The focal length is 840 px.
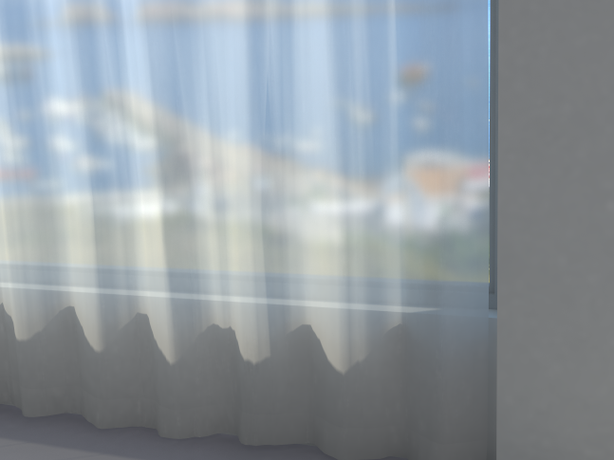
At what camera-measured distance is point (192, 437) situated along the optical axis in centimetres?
301

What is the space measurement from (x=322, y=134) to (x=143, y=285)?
2.96 ft

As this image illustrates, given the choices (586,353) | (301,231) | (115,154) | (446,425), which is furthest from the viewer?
(115,154)

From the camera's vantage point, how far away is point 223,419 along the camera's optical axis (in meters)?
2.99

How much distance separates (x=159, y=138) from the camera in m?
2.81

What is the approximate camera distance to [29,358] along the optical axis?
3191mm

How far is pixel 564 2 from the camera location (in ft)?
7.39

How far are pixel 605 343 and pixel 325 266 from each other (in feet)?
2.82

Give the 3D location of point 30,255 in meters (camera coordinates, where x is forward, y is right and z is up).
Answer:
(3.14, -1.04, -0.10)

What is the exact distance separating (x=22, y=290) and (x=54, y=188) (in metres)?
0.41

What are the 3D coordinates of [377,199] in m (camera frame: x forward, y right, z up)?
(2.62, 0.22, 0.09)

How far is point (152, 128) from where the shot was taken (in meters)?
2.82

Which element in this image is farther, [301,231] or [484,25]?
[301,231]

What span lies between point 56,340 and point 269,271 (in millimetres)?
985

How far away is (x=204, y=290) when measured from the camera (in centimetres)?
291

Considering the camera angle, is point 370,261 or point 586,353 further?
point 370,261

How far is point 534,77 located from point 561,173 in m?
0.27

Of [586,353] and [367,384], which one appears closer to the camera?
[586,353]

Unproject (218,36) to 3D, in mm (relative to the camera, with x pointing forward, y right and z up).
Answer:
(2741, -286, 626)

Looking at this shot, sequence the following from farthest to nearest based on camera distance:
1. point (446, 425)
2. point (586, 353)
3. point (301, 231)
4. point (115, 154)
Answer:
1. point (115, 154)
2. point (301, 231)
3. point (446, 425)
4. point (586, 353)

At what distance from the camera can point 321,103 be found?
8.57 feet

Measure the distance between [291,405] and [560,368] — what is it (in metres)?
0.92

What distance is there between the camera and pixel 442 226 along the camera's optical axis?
8.17 ft
